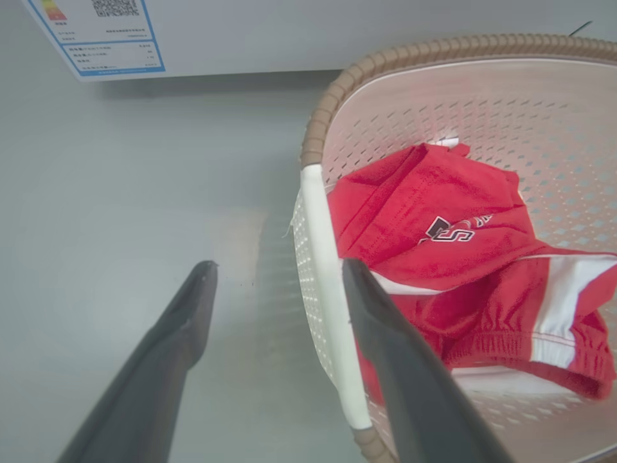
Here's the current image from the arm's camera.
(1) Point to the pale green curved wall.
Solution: pale green curved wall not found
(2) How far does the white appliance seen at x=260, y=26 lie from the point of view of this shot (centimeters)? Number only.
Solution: 23.6
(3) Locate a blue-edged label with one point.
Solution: x=99, y=32
